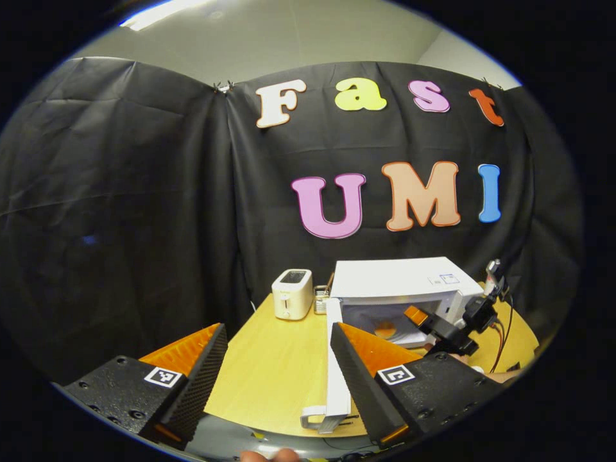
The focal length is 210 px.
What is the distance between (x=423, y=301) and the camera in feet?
1.424

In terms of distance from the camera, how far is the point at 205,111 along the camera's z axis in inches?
29.21

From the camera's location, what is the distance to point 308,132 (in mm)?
821

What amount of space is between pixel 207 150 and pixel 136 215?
0.480 metres

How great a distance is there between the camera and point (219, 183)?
0.830m

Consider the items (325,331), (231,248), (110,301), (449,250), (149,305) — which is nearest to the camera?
(110,301)

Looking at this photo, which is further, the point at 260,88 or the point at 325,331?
the point at 260,88

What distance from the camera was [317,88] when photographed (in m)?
0.764

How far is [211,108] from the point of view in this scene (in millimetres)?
776

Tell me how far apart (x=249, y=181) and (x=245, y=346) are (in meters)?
0.787

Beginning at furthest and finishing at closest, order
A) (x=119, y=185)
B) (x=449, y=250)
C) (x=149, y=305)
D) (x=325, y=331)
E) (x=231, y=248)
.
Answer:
(x=231, y=248)
(x=449, y=250)
(x=325, y=331)
(x=149, y=305)
(x=119, y=185)

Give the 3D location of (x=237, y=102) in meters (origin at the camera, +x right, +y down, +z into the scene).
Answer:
(-0.344, -0.790, 0.855)

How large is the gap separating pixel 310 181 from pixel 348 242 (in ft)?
1.112

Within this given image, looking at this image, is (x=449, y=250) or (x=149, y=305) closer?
(x=149, y=305)

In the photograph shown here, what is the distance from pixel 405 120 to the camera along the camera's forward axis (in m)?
0.688

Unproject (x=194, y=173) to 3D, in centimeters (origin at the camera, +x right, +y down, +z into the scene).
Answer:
(-44.1, -26.5, 69.5)

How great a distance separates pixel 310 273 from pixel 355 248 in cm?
22.4

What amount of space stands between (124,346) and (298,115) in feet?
4.061

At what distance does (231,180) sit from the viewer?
0.894 metres

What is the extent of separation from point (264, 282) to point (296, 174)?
61.4 centimetres

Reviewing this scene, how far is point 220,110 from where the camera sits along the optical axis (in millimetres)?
830

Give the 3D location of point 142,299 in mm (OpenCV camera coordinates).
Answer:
(-500, 242, 443)

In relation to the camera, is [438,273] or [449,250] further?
[449,250]
